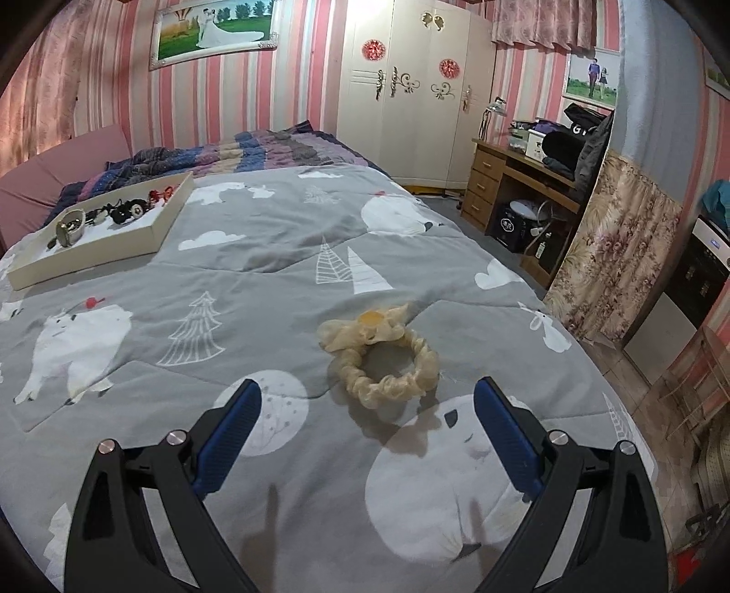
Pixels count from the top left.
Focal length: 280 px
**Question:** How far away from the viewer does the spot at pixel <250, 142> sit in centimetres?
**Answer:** 179.2 cm.

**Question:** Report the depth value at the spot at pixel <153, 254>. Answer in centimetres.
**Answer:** Looks like 25.1 cm.

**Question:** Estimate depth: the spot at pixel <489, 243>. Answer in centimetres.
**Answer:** Its depth is about 204.6 cm.

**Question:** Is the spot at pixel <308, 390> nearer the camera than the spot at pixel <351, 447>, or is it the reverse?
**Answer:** The closer one is the spot at pixel <351, 447>.

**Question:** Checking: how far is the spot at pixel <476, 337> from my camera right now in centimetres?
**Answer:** Estimated at 20.5 cm.

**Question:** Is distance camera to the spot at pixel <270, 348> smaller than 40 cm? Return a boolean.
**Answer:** true

